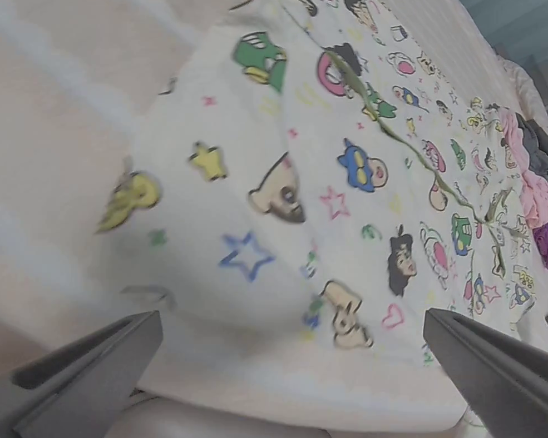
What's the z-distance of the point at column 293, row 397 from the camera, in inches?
6.5 inches.
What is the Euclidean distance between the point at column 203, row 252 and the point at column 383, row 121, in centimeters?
20.2 centimeters.
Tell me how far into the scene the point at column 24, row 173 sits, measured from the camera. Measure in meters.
0.102 meters.
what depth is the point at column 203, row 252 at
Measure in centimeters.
13.9 centimeters.
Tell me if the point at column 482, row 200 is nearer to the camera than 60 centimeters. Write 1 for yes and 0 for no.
1
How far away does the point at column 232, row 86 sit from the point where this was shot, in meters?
0.154 meters.
